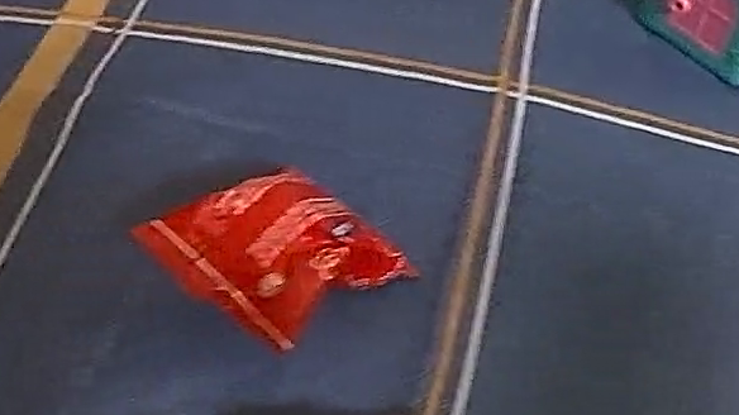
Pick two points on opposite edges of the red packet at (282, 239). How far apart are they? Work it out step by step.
True span ≈ 5.5 cm
Edges: (224, 313), (322, 189)
Span in the image = √((322 - 224)² + (313 - 189)²) = 158 px
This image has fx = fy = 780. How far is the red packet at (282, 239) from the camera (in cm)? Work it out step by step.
Distance from the camera = focal length · true span / span in the image = 780 · 5.5 / 158 = 27.2 cm
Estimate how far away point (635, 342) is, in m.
0.286
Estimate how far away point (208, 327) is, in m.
0.284
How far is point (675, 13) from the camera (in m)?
0.354
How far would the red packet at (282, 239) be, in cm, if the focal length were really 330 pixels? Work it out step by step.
Distance from the camera = focal length · true span / span in the image = 330 · 5.5 / 158 = 11.5 cm
